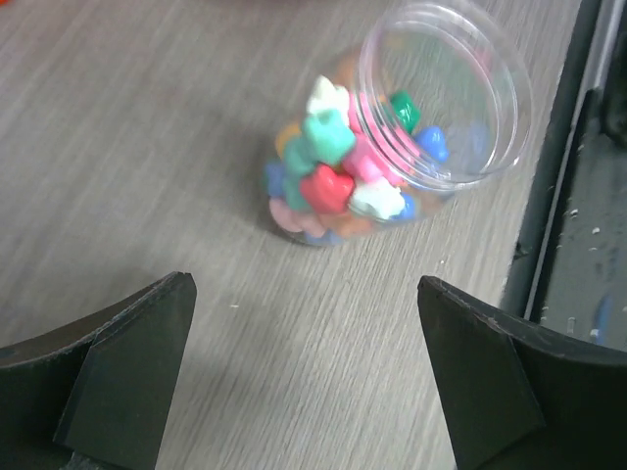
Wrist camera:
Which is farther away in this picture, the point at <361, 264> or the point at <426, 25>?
the point at <361, 264>
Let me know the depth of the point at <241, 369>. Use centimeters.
approx. 20.6 cm
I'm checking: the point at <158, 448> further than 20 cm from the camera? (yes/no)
no
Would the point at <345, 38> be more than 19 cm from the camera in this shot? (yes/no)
yes
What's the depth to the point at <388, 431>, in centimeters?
approx. 23.2 cm
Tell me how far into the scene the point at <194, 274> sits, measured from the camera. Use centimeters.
approx. 20.4 cm
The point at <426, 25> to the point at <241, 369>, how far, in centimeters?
approx. 18.0 cm
